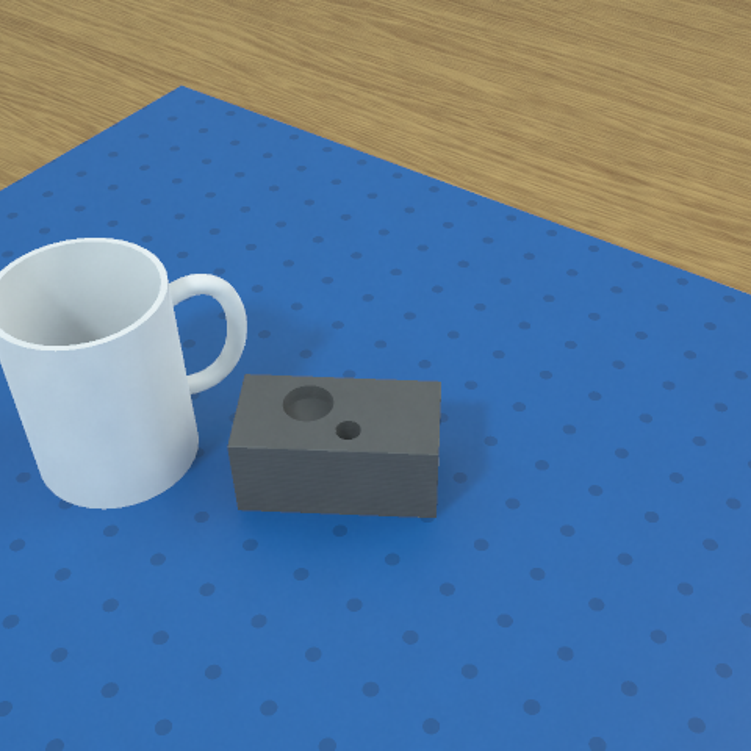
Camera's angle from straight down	47°
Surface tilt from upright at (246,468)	0°
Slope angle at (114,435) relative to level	90°
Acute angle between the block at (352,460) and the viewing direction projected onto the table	85°
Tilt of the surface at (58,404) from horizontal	90°
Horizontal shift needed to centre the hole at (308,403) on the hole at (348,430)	3 cm
